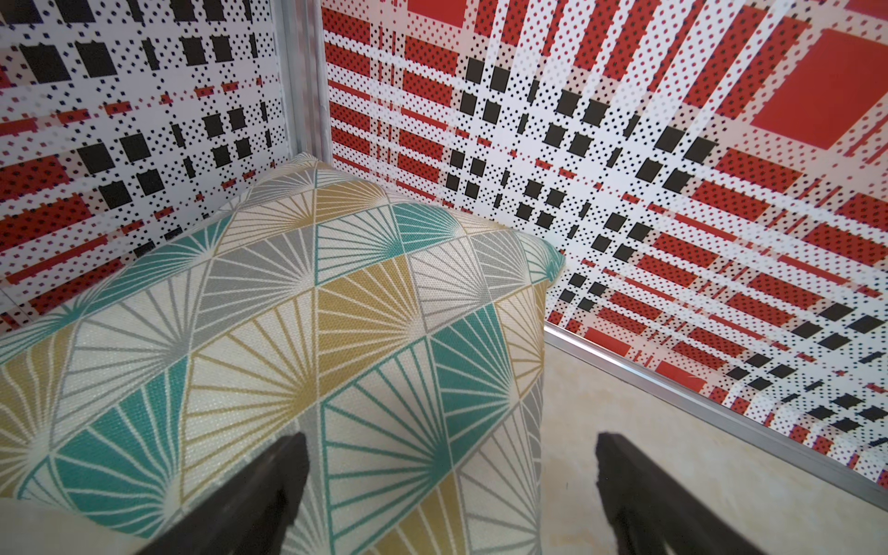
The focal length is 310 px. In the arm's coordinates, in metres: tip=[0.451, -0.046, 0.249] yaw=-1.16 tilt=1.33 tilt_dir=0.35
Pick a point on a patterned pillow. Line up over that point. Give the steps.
Patterned pillow: pixel (340, 315)
Spot straight below the gripper: (407, 530)
Offset right in the picture ≈ -0.056 m
Offset up in the picture ≈ 0.099 m
Picture right, in the arm's axes = (cos(yaw), sin(yaw)) = (cos(-1.16), sin(-1.16)) = (0.399, -0.917)
Picture up, in the arm's axes = (-sin(yaw), cos(yaw)) = (0.917, 0.399)
Move = offset right * picture right + offset up * picture up = -0.056 * (0.399, -0.917) + 0.099 * (0.917, 0.399) = (0.068, 0.091) m
Goal = tip + move = (0.451, -0.046) + (0.068, 0.091) = (0.519, 0.045) m
Distance to move = sqrt(0.068^2 + 0.091^2) = 0.114 m
Lined up to begin with (within 0.02 m)? 0.114 >= 0.02, so no
